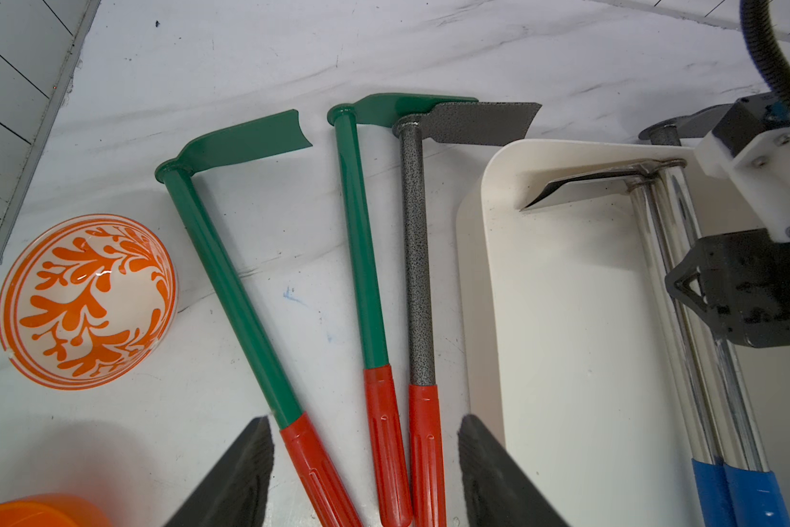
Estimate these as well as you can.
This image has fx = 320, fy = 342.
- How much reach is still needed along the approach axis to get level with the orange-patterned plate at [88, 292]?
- 15.3 centimeters.
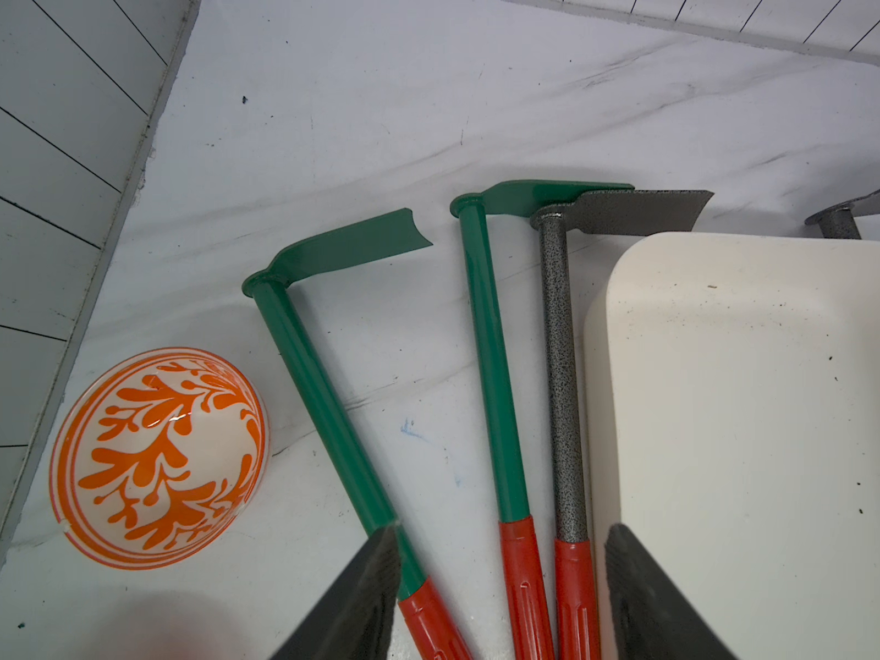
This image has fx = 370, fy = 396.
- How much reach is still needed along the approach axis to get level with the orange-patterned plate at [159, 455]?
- 12.0 centimeters.
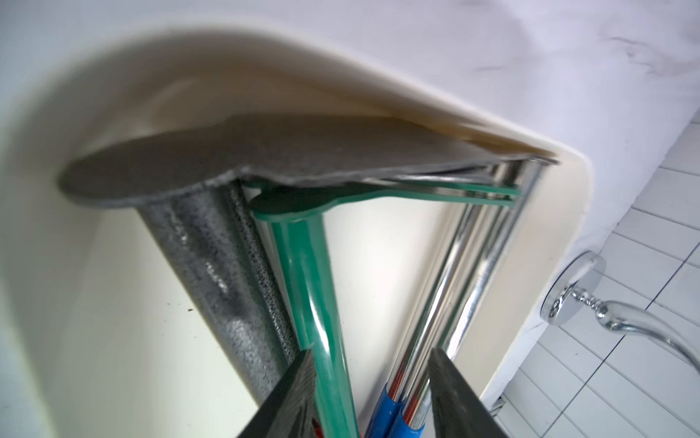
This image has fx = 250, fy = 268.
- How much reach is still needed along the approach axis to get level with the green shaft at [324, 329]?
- 2.8 centimeters.
